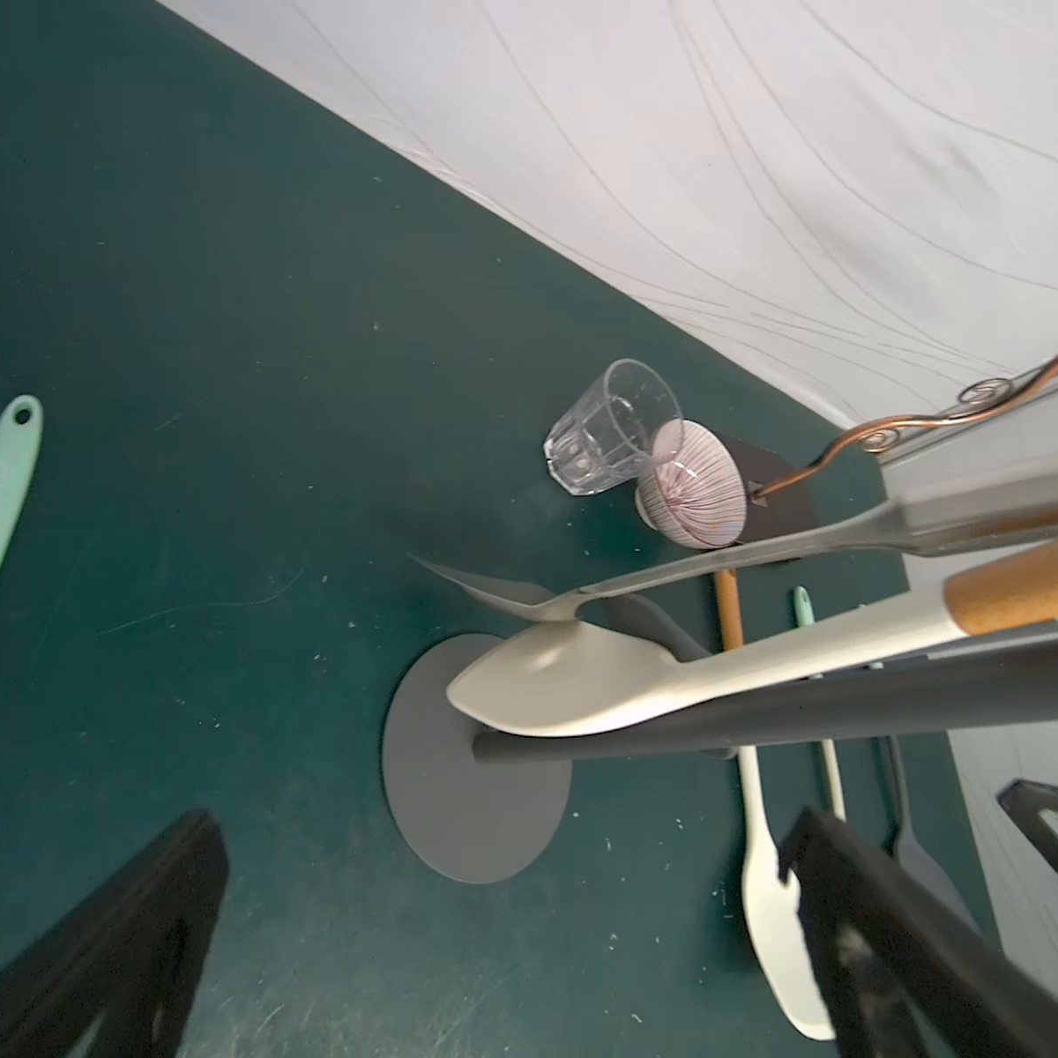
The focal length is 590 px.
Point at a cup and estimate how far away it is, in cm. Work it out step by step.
Pixel: (608, 438)
Edges: (567, 490), (667, 385)
Apparent size = √((667 − 567)² + (490 − 385)²) = 145 px
Real size ≈ 11.2 cm
Depth = focal length × real size ÷ apparent size = 590 × 11.2 ÷ 145 = 45.6 cm
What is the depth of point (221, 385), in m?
0.368
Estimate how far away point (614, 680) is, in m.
0.271
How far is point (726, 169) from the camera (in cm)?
54.8
